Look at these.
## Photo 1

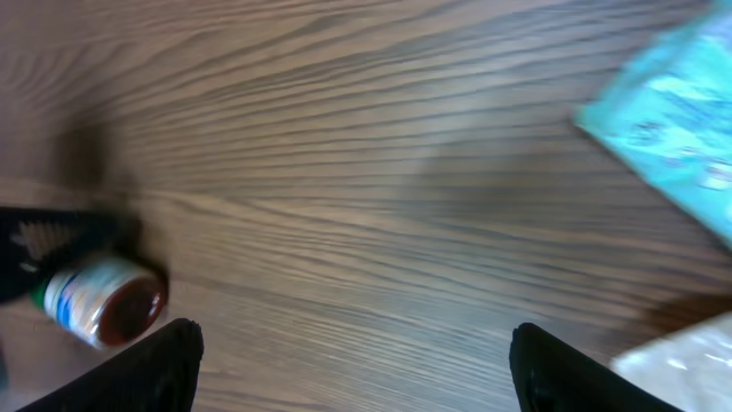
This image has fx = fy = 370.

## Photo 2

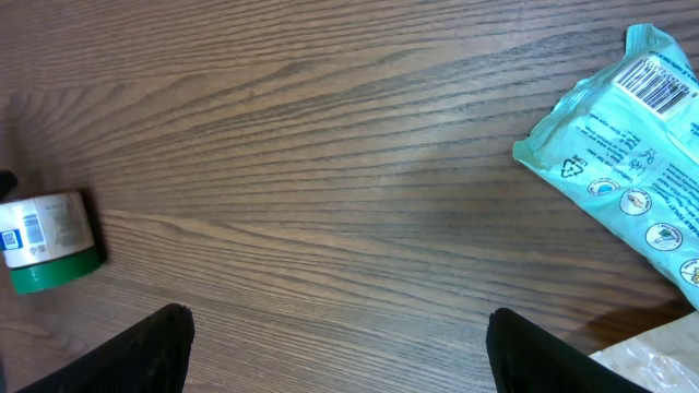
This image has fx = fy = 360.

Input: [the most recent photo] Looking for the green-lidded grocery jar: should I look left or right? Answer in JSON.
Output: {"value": "left"}
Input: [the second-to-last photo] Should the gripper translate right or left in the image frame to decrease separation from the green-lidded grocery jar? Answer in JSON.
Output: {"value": "left"}
